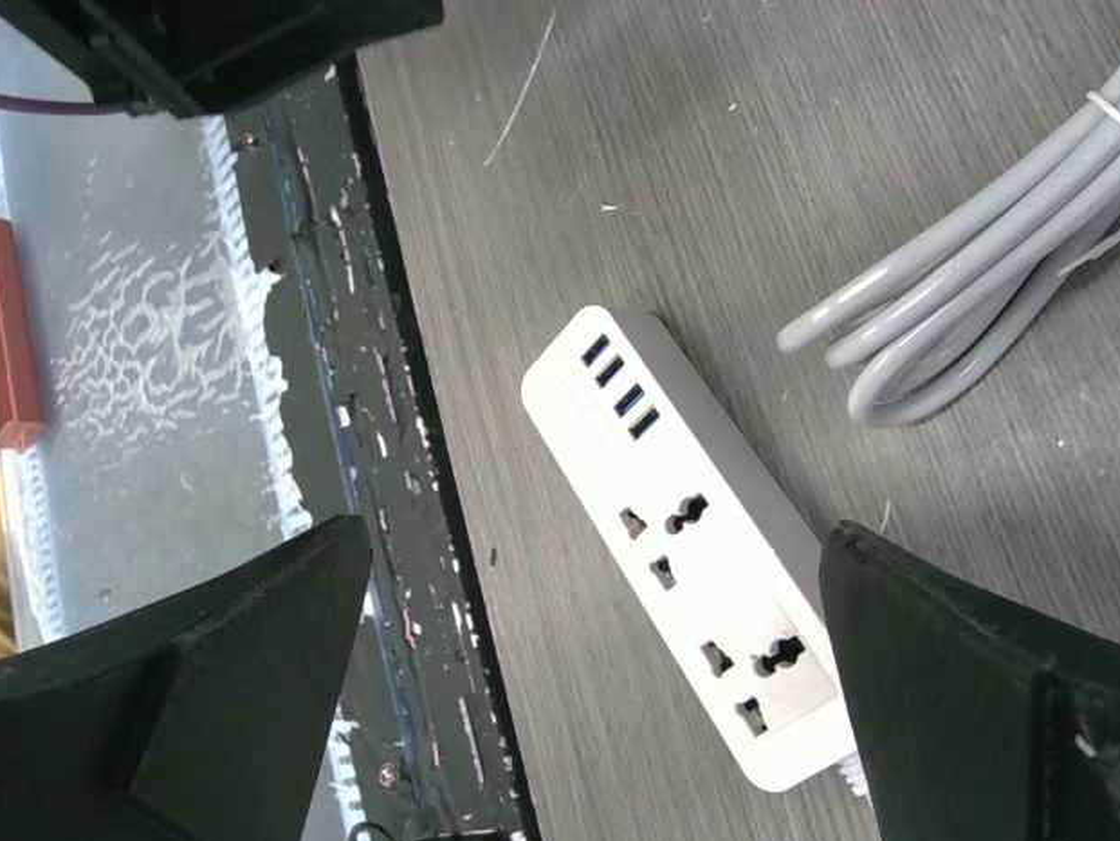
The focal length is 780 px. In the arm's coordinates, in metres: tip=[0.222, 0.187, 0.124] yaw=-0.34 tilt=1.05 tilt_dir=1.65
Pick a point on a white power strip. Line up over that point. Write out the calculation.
White power strip: pixel (711, 540)
Where the gripper would land: (793, 514)
Gap right in the image ≈ -0.020 m
Gap up in the image ≈ -0.007 m
Image right, in the arm's axes = (cos(yaw), sin(yaw)) = (cos(-0.34), sin(-0.34)) = (0.943, -0.333)
Image up, in the arm's axes = (-sin(yaw), cos(yaw)) = (0.333, 0.943)
Move = gap right · image right + gap up · image up = -0.020 · (0.943, -0.333) + (-0.007) · (0.333, 0.943) = (-0.021, 0.000) m
Goal = tip + move = (0.222, 0.187) + (-0.021, 0.000) = (0.201, 0.187) m
Length of the move = √((-0.021)² + 0.000²) = 0.021 m
Lined up before the move (within 0.02 m)? 0.021 ≥ 0.02, so no
